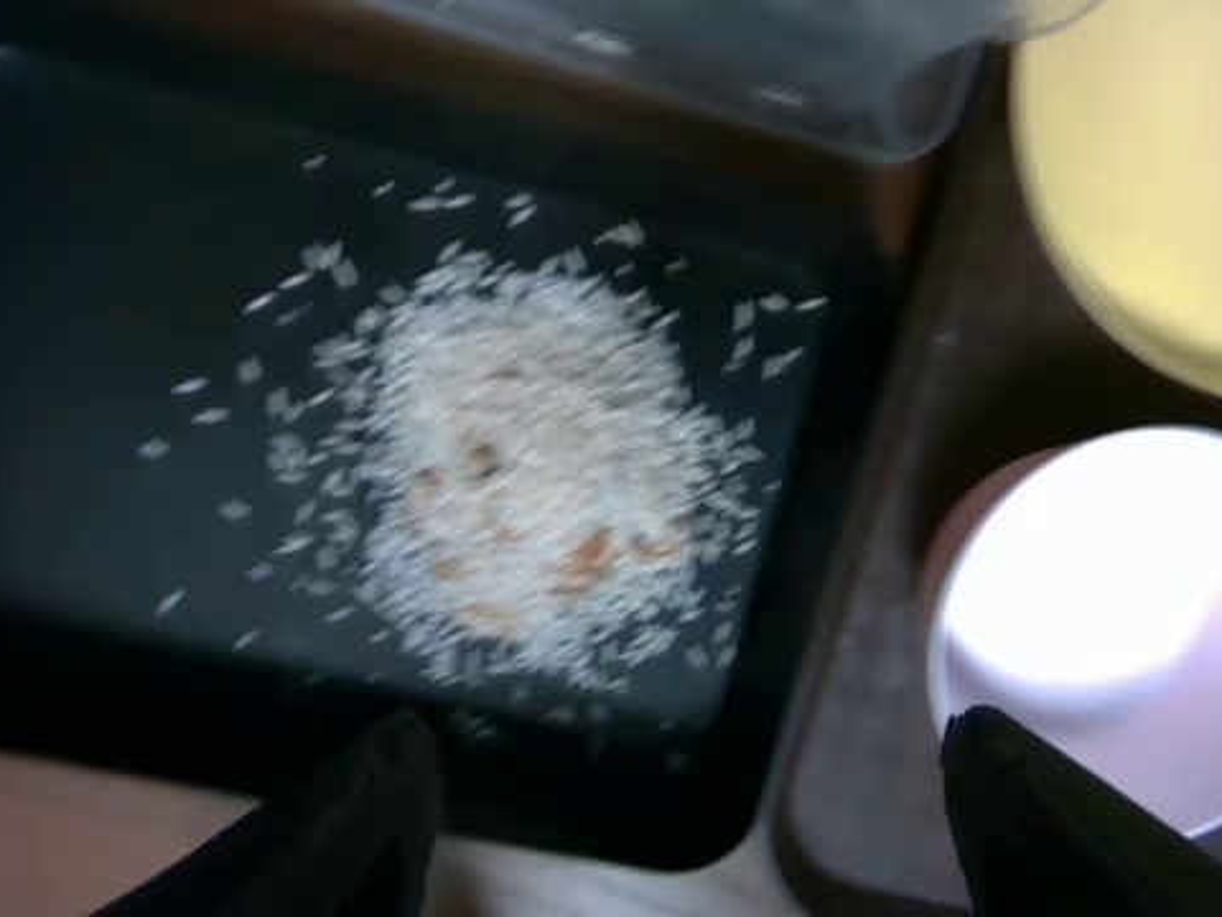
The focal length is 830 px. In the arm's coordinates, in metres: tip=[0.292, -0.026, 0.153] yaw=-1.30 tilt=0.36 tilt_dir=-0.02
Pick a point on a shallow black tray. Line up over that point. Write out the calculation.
Shallow black tray: pixel (8, 676)
Where the gripper would land: (626, 515)
Offset right in the picture ≈ -0.181 m
Offset up in the picture ≈ -0.047 m
Picture right, in the arm's axes = (cos(yaw), sin(yaw)) = (cos(-1.30), sin(-1.30)) = (0.267, -0.964)
Picture up, in the arm's axes = (-sin(yaw), cos(yaw)) = (0.964, 0.267)
Move = offset right · picture right + offset up · picture up = -0.181 · (0.267, -0.964) + (-0.047) · (0.964, 0.267) = (-0.094, 0.162) m
Goal = tip + move = (0.292, -0.026) + (-0.094, 0.162) = (0.198, 0.136) m
Distance to move = √((-0.094)² + 0.162²) = 0.187 m
Already lined up (within 0.02 m)? 0.187 ≥ 0.02, so no
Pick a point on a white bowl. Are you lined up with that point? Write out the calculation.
White bowl: pixel (1141, 571)
Where the gripper would land: (626, 515)
Offset right in the picture ≈ 0.167 m
Offset up in the picture ≈ -0.020 m
Picture right, in the arm's axes = (cos(yaw), sin(yaw)) = (cos(-1.30), sin(-1.30)) = (0.267, -0.964)
Picture up, in the arm's axes = (-sin(yaw), cos(yaw)) = (0.964, 0.267)
Move = offset right · picture right + offset up · picture up = 0.167 · (0.267, -0.964) + (-0.020) · (0.964, 0.267) = (0.025, -0.166) m
Goal = tip + move = (0.292, -0.026) + (0.025, -0.166) = (0.317, -0.192) m
Distance to move = √(0.025² + (-0.166)²) = 0.168 m
Lined up (within 0.02 m)? 0.168 ≥ 0.02, so no
